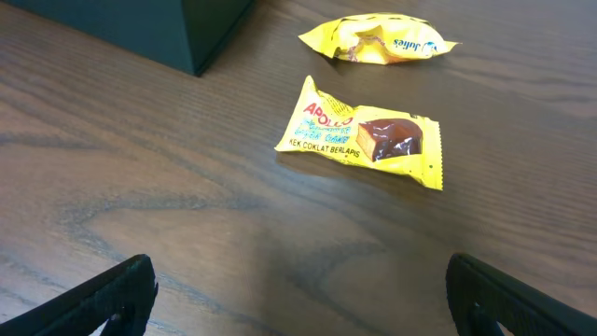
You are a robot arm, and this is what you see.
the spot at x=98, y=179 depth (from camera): 18 centimetres
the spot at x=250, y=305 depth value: 16 centimetres
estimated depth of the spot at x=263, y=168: 20 centimetres
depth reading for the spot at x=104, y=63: 22 centimetres
